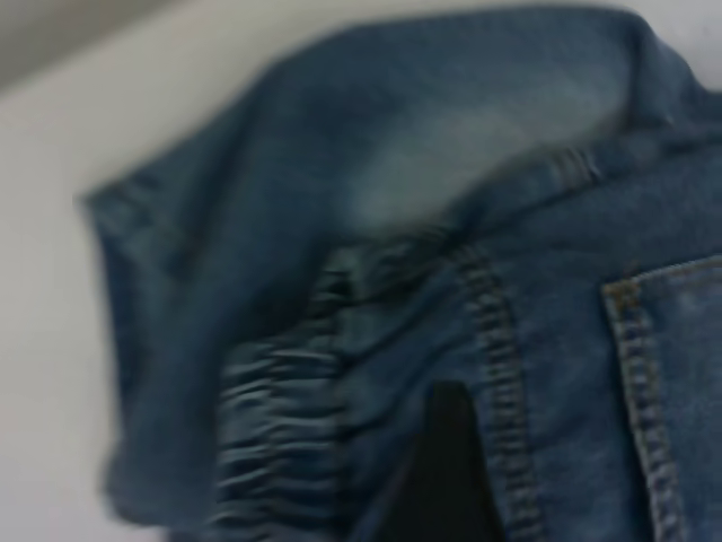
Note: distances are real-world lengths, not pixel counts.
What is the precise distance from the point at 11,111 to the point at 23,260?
2.49 inches

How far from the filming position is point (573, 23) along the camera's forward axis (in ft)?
0.885

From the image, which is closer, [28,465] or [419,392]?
[419,392]

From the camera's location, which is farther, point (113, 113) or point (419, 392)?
point (113, 113)

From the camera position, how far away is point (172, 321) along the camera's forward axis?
286 mm

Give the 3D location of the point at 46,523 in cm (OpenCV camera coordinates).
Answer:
(-14.2, 10.8, 30.8)

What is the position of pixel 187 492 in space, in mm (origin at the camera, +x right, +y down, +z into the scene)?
(-72, 86, 280)

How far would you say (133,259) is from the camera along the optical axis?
295mm

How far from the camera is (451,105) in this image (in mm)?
272

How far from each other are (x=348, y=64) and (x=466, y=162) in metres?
0.060

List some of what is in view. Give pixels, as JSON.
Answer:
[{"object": "waistband", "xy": [282, 451]}]

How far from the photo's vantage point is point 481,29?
271 mm

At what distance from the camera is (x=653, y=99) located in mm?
268

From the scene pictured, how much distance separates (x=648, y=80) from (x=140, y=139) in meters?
0.207

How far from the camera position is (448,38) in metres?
0.271

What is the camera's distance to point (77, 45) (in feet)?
0.966

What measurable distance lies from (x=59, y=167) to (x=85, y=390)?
0.316ft
